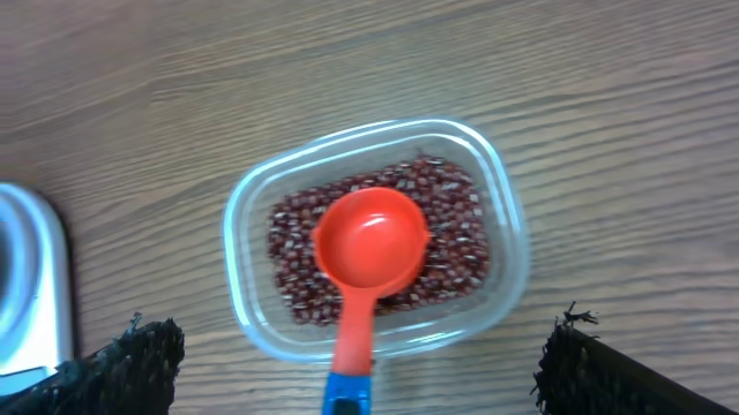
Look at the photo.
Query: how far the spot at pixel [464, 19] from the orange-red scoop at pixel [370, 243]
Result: 18.6 cm
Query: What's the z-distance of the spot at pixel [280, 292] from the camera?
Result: 23.4 cm
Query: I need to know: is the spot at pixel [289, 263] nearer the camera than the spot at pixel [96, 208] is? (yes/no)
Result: Yes
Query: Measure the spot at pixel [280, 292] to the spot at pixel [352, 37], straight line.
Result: 20.3 cm
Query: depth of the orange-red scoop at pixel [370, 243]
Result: 23.8 cm
